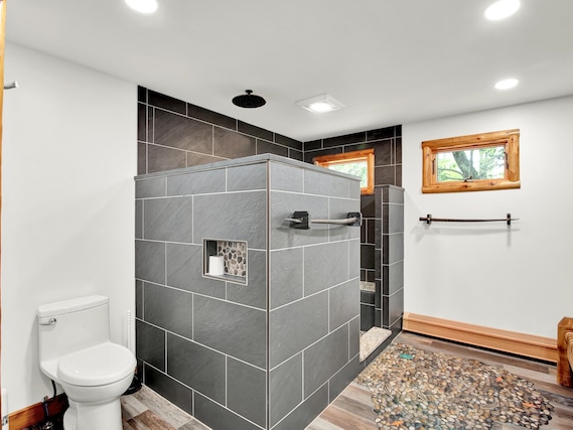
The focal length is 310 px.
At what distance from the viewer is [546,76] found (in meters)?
2.38

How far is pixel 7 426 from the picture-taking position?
1676 millimetres

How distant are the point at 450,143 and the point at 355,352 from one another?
238 centimetres

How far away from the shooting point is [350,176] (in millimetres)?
2392

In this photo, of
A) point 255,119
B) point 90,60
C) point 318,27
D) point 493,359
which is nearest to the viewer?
point 318,27

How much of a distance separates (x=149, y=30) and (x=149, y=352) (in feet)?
7.33

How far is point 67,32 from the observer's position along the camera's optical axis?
6.11 feet

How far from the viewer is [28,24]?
178 cm

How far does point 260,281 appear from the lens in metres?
1.66

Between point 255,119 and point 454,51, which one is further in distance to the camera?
point 255,119

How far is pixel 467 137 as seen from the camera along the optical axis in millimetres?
3188

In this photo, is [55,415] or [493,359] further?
[493,359]

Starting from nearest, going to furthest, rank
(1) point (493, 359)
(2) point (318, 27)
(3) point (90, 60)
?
1. (2) point (318, 27)
2. (3) point (90, 60)
3. (1) point (493, 359)

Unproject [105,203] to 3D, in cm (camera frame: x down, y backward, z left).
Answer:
(-8, -234, 139)

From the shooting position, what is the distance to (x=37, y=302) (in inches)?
79.2

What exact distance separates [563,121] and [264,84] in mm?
2729

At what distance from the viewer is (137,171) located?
8.38ft

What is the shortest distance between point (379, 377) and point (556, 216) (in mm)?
2189

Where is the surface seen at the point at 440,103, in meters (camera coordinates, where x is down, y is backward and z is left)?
(-1.08, -2.95, -1.49)

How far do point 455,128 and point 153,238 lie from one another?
3.19 m

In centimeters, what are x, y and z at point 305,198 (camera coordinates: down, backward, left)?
(-10, -190, -12)

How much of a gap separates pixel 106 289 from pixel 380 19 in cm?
262

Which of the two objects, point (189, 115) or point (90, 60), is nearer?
point (90, 60)
